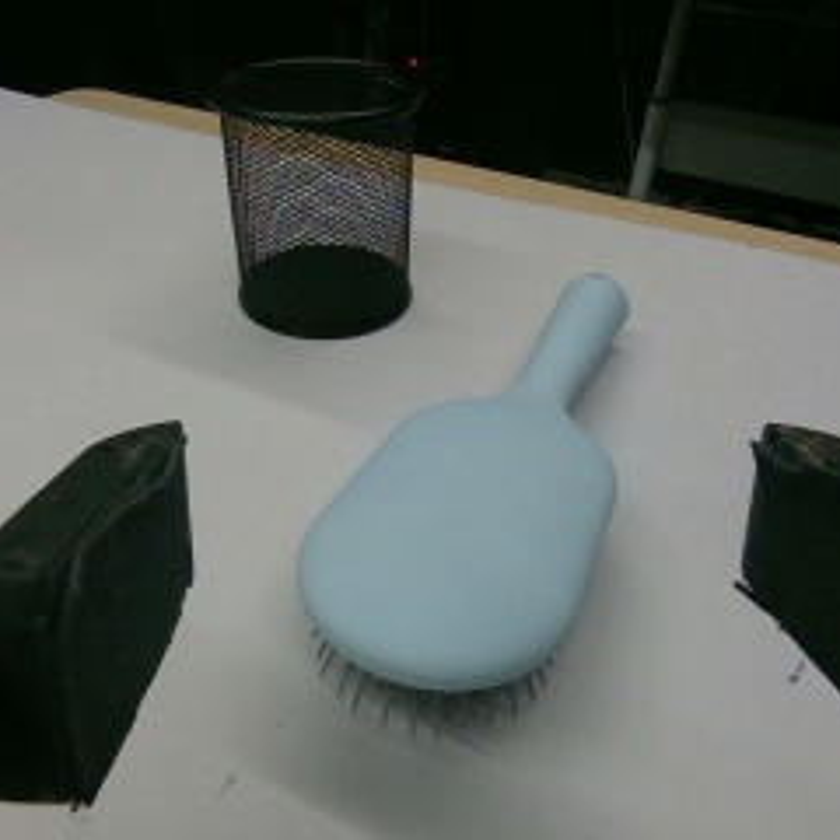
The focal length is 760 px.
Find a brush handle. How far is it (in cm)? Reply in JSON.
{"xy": [589, 313], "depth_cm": 30.9}
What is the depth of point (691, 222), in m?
0.52
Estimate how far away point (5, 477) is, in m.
0.26
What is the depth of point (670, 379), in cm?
32.6
